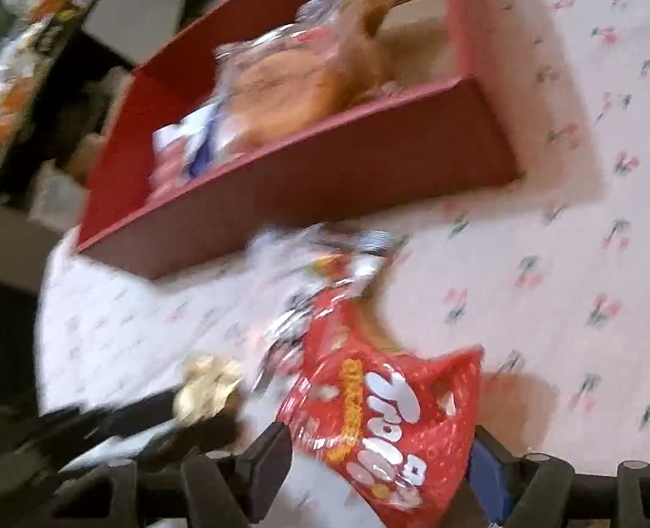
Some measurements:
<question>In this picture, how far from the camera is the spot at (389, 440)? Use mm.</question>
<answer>129 mm</answer>
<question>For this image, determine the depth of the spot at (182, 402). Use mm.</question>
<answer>241 mm</answer>
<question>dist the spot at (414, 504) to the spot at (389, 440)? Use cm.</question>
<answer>2.1 cm</answer>
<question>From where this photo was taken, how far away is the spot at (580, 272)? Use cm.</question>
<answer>15.5 cm</answer>
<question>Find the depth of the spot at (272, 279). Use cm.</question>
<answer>22.4 cm</answer>
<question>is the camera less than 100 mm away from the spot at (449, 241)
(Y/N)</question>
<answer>N</answer>
